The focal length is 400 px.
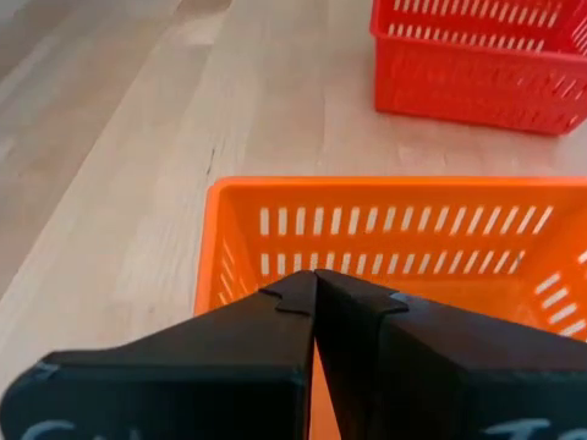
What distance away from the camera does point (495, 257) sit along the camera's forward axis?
0.573 feet

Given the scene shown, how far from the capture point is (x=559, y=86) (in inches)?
9.21

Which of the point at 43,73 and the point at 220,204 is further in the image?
the point at 43,73

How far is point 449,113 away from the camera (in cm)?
26.2

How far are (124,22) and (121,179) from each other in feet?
0.637

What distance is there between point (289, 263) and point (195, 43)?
0.761 feet

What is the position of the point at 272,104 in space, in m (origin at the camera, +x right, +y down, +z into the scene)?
(-0.015, -0.079, 0.270)

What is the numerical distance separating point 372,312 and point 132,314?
0.128 metres

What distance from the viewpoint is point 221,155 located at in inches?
9.17

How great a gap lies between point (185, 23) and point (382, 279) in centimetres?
28.4

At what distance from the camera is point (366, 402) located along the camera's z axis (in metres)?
0.071

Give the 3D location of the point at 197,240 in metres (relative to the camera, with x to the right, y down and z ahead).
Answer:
(-0.047, 0.010, 0.192)

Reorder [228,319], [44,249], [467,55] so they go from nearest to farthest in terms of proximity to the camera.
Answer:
[228,319], [44,249], [467,55]

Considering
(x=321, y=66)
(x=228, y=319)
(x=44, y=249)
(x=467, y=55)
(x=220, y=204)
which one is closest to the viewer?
(x=228, y=319)

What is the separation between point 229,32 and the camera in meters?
0.332

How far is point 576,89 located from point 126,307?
0.269m

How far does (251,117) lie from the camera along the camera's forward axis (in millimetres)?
258

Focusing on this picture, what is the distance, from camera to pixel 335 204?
150mm

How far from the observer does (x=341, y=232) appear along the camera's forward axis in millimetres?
159

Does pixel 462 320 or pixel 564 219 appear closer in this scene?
pixel 462 320

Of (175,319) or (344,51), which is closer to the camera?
(175,319)

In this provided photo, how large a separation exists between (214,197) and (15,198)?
0.135 m

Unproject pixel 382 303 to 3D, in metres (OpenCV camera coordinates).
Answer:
(0.016, 0.015, 0.071)
